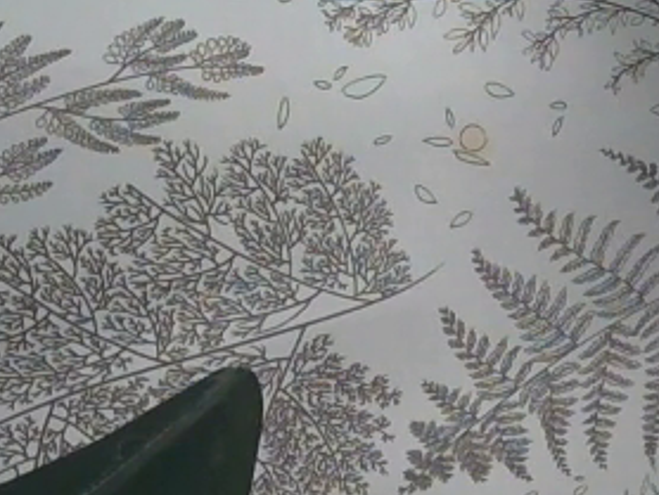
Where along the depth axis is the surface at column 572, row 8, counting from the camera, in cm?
24 cm.
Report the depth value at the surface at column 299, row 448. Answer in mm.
248 mm.
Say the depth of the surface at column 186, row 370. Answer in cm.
24 cm.
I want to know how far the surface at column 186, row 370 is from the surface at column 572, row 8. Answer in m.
0.14 m.
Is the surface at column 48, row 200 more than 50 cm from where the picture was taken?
No.
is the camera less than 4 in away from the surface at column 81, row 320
No.
